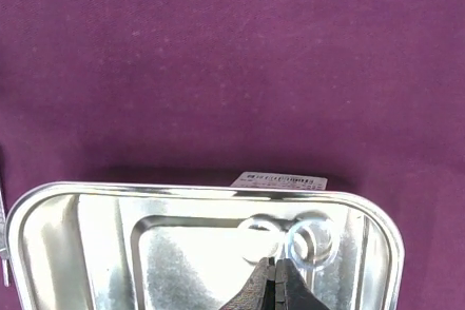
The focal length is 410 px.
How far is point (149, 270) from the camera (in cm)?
21.8
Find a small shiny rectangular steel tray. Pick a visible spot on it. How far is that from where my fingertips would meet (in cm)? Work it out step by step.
Where the fingertips would meet: at (277, 264), depth ≈ 14.9 cm
Small shiny rectangular steel tray: at (120, 263), depth ≈ 21.6 cm
Forward = object depth - fingertip depth = 21.6 - 14.9 = 6.7 cm
Right of the fingertips ≈ -8.4 cm
Down from the fingertips ≈ 0.9 cm
Distance = √(forward² + right² + down²) = √(6.7² + (-8.4)² + 0.9²) = 10.8 cm
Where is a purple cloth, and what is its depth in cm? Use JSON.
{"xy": [389, 73], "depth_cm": 18.0}
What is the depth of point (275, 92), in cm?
18.3
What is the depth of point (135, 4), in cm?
17.0
